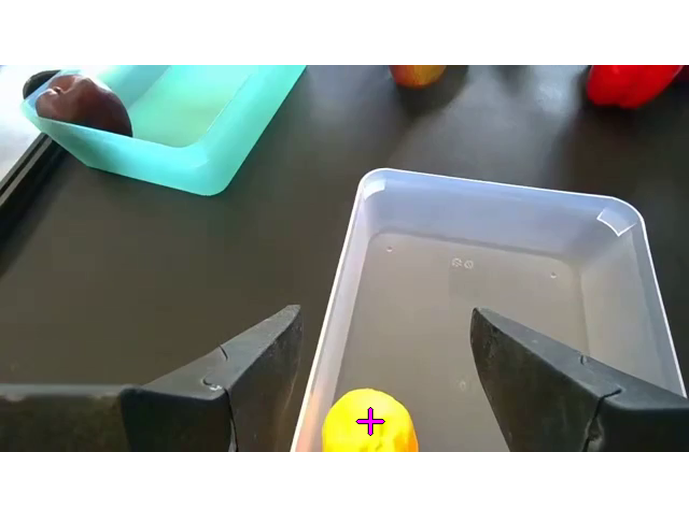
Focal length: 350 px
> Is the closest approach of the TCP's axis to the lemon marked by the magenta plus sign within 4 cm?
No.
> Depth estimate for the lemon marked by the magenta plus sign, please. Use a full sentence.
The lemon marked by the magenta plus sign is at a depth of 18.4 cm.
